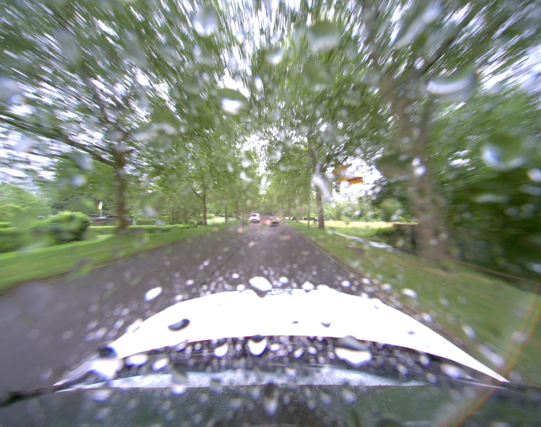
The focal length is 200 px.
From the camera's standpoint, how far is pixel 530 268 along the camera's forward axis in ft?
25.6

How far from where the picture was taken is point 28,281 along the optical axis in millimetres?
4557

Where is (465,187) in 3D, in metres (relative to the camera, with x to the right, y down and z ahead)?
(8.48, -1.10, 8.97)

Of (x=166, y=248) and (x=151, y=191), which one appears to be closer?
(x=166, y=248)

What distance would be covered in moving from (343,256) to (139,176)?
1913cm

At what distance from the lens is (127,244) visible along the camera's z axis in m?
8.89

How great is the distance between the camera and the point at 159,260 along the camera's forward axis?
6925 millimetres

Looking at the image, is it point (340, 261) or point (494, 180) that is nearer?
point (340, 261)

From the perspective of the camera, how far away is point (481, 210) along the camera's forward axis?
8818 mm

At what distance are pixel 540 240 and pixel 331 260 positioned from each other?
6879 mm

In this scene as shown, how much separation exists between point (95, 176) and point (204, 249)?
47.3 ft

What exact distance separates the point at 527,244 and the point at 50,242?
30.8 m

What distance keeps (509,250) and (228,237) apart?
45.5 ft

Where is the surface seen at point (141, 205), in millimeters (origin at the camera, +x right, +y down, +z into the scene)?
(-23532, -1287, 35956)

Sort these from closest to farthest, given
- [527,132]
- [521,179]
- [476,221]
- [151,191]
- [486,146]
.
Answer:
[527,132]
[486,146]
[521,179]
[476,221]
[151,191]

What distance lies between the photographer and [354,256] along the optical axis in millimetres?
6604

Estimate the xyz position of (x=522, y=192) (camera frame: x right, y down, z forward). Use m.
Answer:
(8.59, -0.67, 7.01)

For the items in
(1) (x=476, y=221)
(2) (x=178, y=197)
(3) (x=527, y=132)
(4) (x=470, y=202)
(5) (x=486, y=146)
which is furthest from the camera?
(2) (x=178, y=197)

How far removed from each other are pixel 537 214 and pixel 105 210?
71332 mm

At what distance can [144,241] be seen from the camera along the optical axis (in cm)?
1030

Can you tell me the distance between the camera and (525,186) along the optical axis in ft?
22.7

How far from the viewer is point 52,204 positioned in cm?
4693
